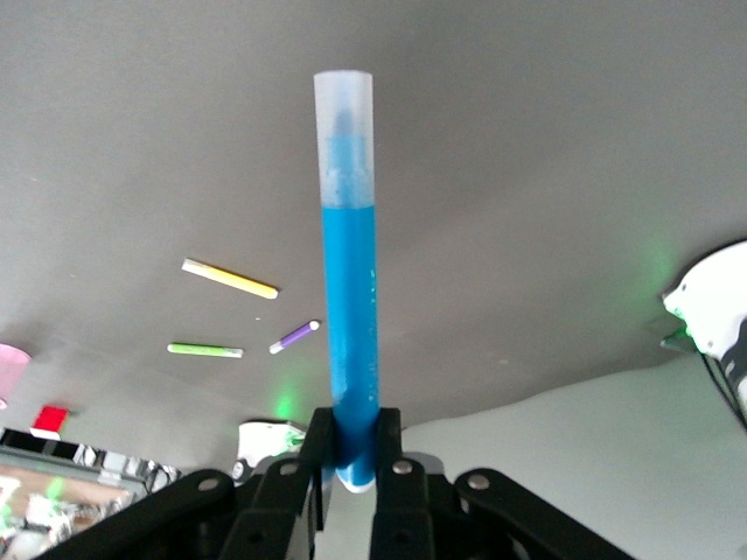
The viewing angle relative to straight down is 54 degrees.
